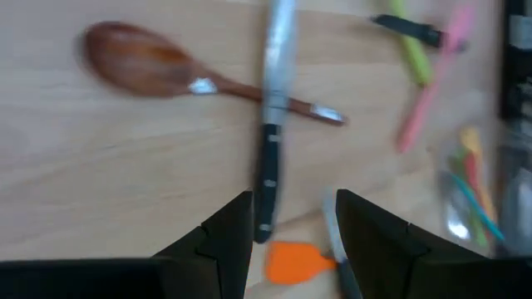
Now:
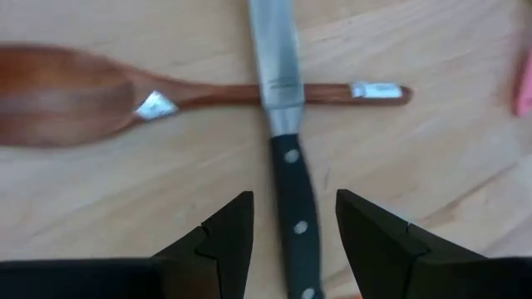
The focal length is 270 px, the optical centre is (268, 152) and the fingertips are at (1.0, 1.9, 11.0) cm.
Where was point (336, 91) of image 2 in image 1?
[305, 107]
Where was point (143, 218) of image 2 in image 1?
[172, 156]
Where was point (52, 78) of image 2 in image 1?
[145, 51]
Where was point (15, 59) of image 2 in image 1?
[128, 34]
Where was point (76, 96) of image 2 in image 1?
[156, 66]
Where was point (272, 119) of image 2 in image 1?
[266, 113]
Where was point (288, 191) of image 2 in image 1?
[267, 158]
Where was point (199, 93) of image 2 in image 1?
[230, 86]
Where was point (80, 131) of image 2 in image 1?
[150, 89]
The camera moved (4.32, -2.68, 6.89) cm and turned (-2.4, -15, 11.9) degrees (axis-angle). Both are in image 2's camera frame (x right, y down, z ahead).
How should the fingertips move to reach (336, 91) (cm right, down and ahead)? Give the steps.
Match in image 1: (305, 107)
Lens distortion: small
With the camera's turn undone = (305, 107) rotated by (2.4, 15, -11.9) degrees = (369, 77)
Parallax in x = 369 − 336 = 33 px
Pixels from centre = 369 − 268 = 101 px
Depth = (focal length × move right − pixels from centre × move ahead) ÷ parallax = (270 × 4.32 − 101 × 6.89) ÷ 33 = (1166.4 − 695.89) ÷ 33 = 470.51 ÷ 33 = 14.3 cm
Right of the camera = (x − centre x) × depth ÷ focal length = (336 − 268) × 14.3 ÷ 270 = 3.6 cm
Down from the camera = (y − centre y) × depth ÷ focal length = (91 − 152) × 14.3 ÷ 270 = -3.2 cm
From the fingertips = (right, down, depth) − fingertips = (3.6, -3.2, 14.3) − (1.0, 1.9, 11.0) = (2.6, -5.1, 3.3) cm
Between the fingers? no
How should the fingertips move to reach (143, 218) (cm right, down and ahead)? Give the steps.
Match in image 1: (172, 156)
Lens distortion: small
With the camera's turn undone = (172, 156) rotated by (2.4, 15, -11.9) degrees = (248, 156)
Parallax in x = 248 − 143 = 105 px
Pixels from centre = 248 − 268 = -20 px
Depth = (focal length × move right − pixels from centre × move ahead) ÷ parallax = (270 × 4.32 − (-20) × 6.89) ÷ 105 = (1166.4 − (-137.8)) ÷ 105 = 1304.2 ÷ 105 = 12.4 cm
Right of the camera = (x − centre x) × depth ÷ focal length = (143 − 268) × 12.4 ÷ 270 = -5.7 cm
Down from the camera = (y − centre y) × depth ÷ focal length = (218 − 152) × 12.4 ÷ 270 = 3.0 cm
From the fingertips = (right, down, depth) − fingertips = (-5.7, 3.0, 12.4) − (1.0, 1.9, 11.0) = (-6.7, 1.1, 1.4) cm
Between the fingers? no
